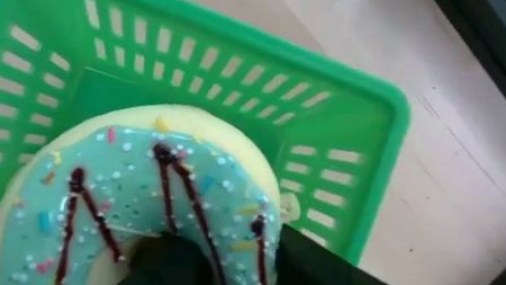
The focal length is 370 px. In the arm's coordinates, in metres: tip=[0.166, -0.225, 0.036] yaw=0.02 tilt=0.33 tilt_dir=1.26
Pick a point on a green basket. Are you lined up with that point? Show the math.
Green basket: at (81, 47)
Going straight down, the gripper lands at: (241, 240)
Offset right in the picture ~ -0.050 m
Offset up in the picture ~ 0.061 m
Picture right, in the arm's axes = (cos(yaw), sin(yaw)) = (cos(0.02), sin(0.02)) = (1.000, 0.020)
Picture up, in the arm's axes = (-sin(yaw), cos(yaw)) = (-0.020, 1.000)
Move = offset right * picture right + offset up * picture up = -0.050 * (1.000, 0.020) + 0.061 * (-0.020, 1.000) = (-0.051, 0.060) m
New position = tip + move = (0.166, -0.225) + (-0.051, 0.060) = (0.115, -0.165) m
Distance to move = sqrt((-0.051)**2 + 0.060**2) = 0.079 m
Lined up (within 0.02 m)? 0.079 >= 0.02, so no
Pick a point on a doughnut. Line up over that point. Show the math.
Doughnut: at (154, 170)
Going straight down, the gripper lands at: (241, 240)
Offset right in the picture ~ -0.025 m
Offset up in the picture ~ 0.021 m
Picture right, in the arm's axes = (cos(yaw), sin(yaw)) = (cos(0.02), sin(0.02)) = (1.000, 0.020)
Picture up, in the arm's axes = (-sin(yaw), cos(yaw)) = (-0.020, 1.000)
Move = offset right * picture right + offset up * picture up = -0.025 * (1.000, 0.020) + 0.021 * (-0.020, 1.000) = (-0.025, 0.021) m
New position = tip + move = (0.166, -0.225) + (-0.025, 0.021) = (0.141, -0.204) m
Distance to move = sqrt((-0.025)**2 + 0.021**2) = 0.033 m
Lined up before moving (within 0.02 m)? 0.033 >= 0.02, so no
